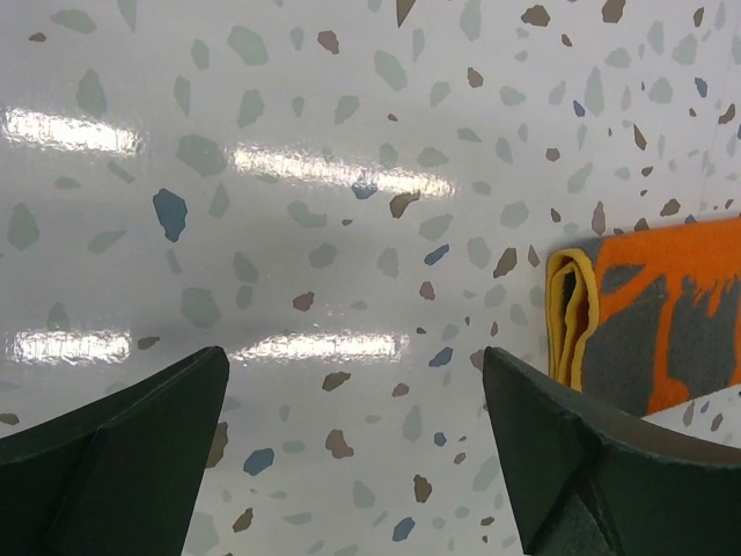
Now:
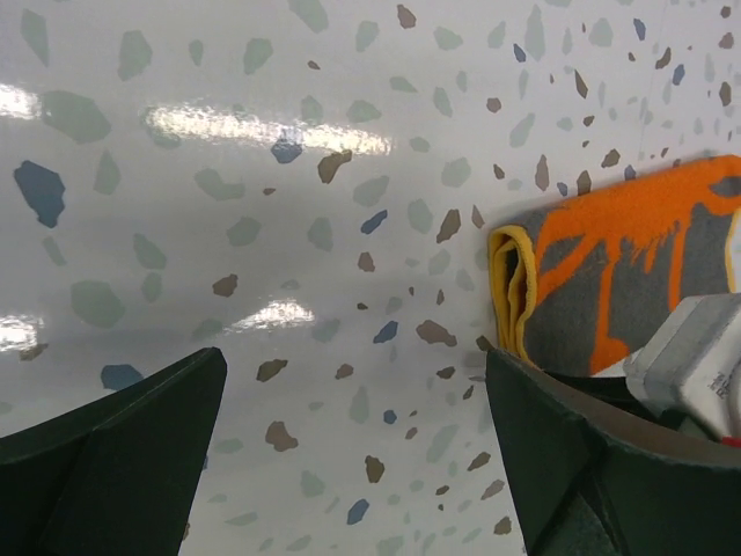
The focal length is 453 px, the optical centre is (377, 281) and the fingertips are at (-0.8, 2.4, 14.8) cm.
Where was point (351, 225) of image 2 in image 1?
[416, 256]
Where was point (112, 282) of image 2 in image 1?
[214, 290]
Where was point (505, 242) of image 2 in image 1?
[563, 266]
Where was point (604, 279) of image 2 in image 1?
[664, 315]
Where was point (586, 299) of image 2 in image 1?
[644, 332]
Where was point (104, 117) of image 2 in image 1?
[223, 156]
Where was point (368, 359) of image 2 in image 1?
[423, 381]
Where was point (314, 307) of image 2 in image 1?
[378, 327]
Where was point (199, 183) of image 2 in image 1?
[290, 212]
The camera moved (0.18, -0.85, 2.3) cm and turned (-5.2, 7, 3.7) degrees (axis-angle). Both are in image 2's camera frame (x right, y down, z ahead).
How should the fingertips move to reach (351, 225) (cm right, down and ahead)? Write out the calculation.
In image 1: (416, 256)
Lens distortion: small
With the camera's turn undone = (416, 256) rotated by (5.2, -7, -3.7) degrees = (358, 214)
Shift in y = 214 − 225 = -11 px
Pixels from centre = 214 − 281 = -67 px
Depth = (focal length × move down − pixels from centre × move ahead) / shift = (453 × (-0.85) − (-67) × 2.3) / (-11) = (-385.05 − (-154.1)) / (-11) = -230.95 / (-11) = 21.0 cm
Right of the camera = (x − centre x) × depth / focal length = (351 − 377) × 21.0 / 453 = -1.2 cm
Down from the camera = (y − centre y) × depth / focal length = (225 − 281) × 21.0 / 453 = -2.6 cm
From the fingertips = (right, down, depth) − fingertips = (-1.2, -2.6, 21.0) − (-0.8, 2.4, 14.8) = (-0.4, -5.0, 6.2) cm
Would the fingertips close on that exact spot? no
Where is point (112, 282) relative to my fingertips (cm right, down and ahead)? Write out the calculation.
In image 1: (214, 290)
Lens distortion: small
With the camera's turn undone = (214, 290) rotated by (5.2, -7, -3.7) degrees = (148, 261)
Shift in x = 148 − 112 = 36 px
Pixels from centre = 148 − 377 = -229 px
Depth = (focal length × move right − pixels from centre × move ahead) / shift = (453 × 0.18 − (-229) × 2.3) / 36 = (81.54 − (-526.7)) / 36 = 608.24 / 36 = 16.9 cm
Right of the camera = (x − centre x) × depth / focal length = (112 − 377) × 16.9 / 453 = -9.9 cm
Down from the camera = (y − centre y) × depth / focal length = (282 − 281) × 16.9 / 453 = 0.0 cm
From the fingertips = (right, down, depth) − fingertips = (-9.9, 0.0, 16.9) − (-0.8, 2.4, 14.8) = (-9.1, -2.4, 2.1) cm
Would the fingertips close on that exact spot? no
